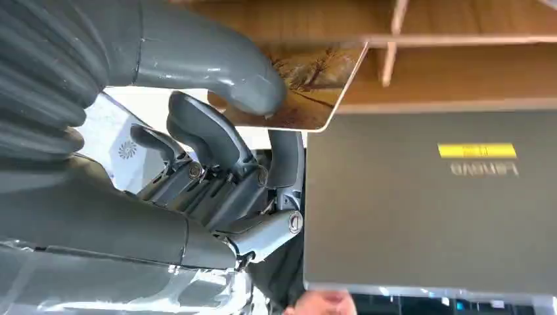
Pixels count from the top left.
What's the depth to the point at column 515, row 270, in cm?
Around 22.7 centimeters.
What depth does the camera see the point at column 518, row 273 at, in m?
The point at column 518, row 273 sits about 0.226 meters away.
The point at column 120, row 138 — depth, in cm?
The depth is 138.2 centimeters.
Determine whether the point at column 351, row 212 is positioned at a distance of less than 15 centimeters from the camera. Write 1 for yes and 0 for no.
0
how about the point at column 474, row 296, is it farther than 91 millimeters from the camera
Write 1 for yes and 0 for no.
1
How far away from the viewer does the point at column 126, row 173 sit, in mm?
It's about 1329 millimeters away.
